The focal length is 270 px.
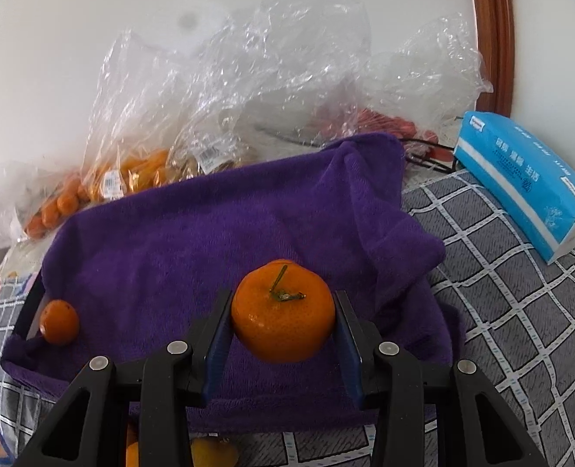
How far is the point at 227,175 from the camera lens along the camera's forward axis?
0.810ft

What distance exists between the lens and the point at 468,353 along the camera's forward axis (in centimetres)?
11.6

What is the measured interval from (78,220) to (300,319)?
0.293 meters

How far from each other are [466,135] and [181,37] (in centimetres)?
38.0

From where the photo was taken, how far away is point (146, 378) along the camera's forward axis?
59mm

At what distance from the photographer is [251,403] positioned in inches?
3.90

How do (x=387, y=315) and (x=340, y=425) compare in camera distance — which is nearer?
(x=340, y=425)

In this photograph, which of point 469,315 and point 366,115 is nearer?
point 469,315

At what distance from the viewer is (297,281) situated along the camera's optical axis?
10.7cm

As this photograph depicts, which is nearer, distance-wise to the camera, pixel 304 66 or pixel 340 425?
pixel 340 425

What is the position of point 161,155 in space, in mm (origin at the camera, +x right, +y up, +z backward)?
(-165, 102, -316)

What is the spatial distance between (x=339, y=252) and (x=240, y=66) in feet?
0.652

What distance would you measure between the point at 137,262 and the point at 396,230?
0.217 m

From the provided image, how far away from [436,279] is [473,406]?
118 mm

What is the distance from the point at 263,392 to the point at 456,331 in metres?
0.111

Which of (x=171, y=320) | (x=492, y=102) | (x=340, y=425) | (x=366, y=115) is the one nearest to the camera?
(x=340, y=425)

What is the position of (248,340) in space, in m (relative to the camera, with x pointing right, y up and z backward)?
(-0.015, -0.041, -0.097)

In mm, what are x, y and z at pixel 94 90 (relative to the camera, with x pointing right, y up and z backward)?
(-307, 227, -301)

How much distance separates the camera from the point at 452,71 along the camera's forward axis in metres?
0.256

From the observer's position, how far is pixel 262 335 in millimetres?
94

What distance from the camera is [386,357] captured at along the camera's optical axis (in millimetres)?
73

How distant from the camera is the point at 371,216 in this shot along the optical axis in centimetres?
17.9

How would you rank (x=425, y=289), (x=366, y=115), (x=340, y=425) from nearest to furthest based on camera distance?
(x=340, y=425)
(x=425, y=289)
(x=366, y=115)
